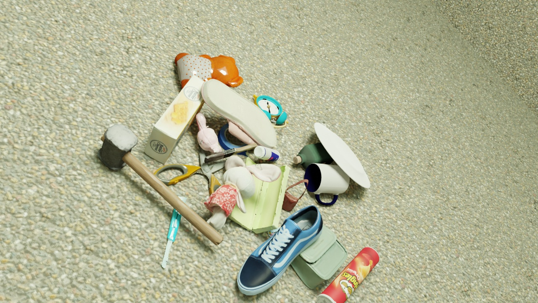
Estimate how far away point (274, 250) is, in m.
0.783
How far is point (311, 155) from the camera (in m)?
1.060
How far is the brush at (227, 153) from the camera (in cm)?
94.7
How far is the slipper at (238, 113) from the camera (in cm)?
99.1
